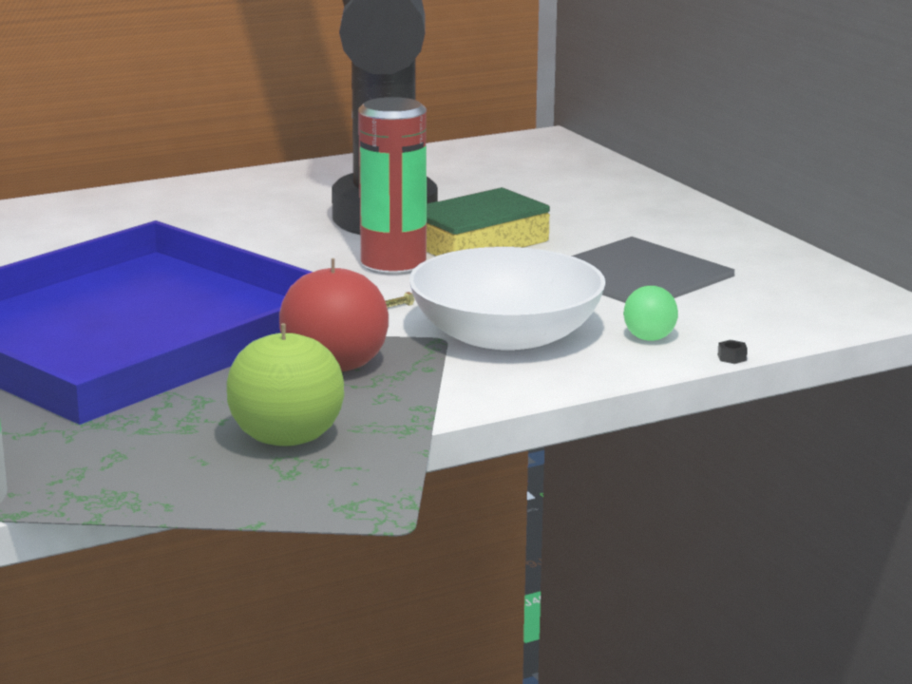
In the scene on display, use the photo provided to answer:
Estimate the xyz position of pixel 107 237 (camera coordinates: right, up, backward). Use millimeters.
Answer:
(-277, 84, -1406)

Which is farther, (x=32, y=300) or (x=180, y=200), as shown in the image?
(x=180, y=200)

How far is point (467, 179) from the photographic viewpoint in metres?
1.656

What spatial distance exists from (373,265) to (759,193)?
362mm

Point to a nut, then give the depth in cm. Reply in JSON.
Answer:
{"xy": [732, 351], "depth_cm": 124.4}

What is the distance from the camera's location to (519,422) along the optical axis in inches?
46.01

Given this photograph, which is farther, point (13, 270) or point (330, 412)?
point (13, 270)

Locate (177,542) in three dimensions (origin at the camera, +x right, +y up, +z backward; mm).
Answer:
(-299, -215, -1891)

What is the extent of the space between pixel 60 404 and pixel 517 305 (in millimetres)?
359

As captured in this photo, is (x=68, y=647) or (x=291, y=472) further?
(x=68, y=647)

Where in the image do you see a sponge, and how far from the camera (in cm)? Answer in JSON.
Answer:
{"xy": [485, 221], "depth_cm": 144.0}

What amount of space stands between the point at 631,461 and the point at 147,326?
67.4 cm

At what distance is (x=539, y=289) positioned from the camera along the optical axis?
1.334 metres

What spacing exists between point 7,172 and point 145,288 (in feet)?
1.209

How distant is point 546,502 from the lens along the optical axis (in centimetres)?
200.3

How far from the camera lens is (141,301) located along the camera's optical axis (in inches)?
52.88

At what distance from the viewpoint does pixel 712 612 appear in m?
1.726

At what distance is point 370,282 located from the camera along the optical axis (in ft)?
3.982

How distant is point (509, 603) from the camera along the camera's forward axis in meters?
2.134
